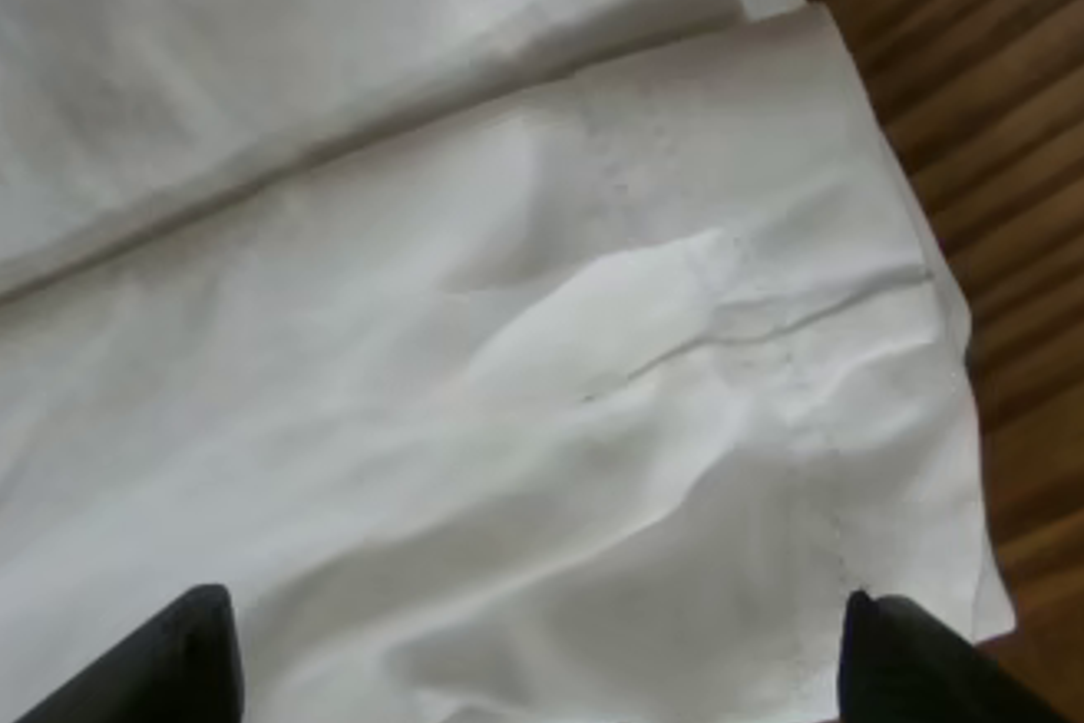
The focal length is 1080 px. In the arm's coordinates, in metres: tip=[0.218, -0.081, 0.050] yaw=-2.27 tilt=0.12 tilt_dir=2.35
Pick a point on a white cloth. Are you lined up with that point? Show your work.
White cloth: pixel (503, 394)
Where the gripper would land: (571, 295)
Offset right in the image: about -0.010 m
Offset up in the image: about -0.018 m
Image right, in the arm's axes = (cos(yaw), sin(yaw)) = (cos(-2.27), sin(-2.27)) = (-0.644, -0.765)
Image up, in the arm's axes = (-sin(yaw), cos(yaw)) = (0.765, -0.644)
Move = offset right * image right + offset up * image up = -0.010 * (-0.644, -0.765) + (-0.018) * (0.765, -0.644) = (-0.007, 0.019) m
New position = tip + move = (0.218, -0.081) + (-0.007, 0.019) = (0.211, -0.062) m
Length of the move = sqrt((-0.007)^2 + 0.019^2) = 0.02025 m
Lined up (within 0.02 m)? 0.02025 >= 0.02, so no
